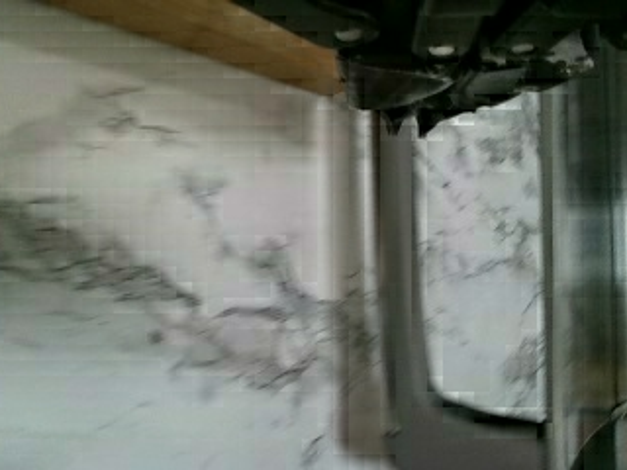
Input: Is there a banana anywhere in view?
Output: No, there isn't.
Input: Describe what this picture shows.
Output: A blurry close view shows a white surface with grey marble-like veins, a grey frame around a similar veined area on the right, a strip of brown at the top left, and dark gripper parts at the top right.
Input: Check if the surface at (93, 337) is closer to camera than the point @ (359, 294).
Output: Yes
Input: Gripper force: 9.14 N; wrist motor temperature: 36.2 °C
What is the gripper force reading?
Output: 9.14 N
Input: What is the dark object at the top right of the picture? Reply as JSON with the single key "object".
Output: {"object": "black robot gripper"}
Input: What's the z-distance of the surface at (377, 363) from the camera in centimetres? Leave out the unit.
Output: 25.7
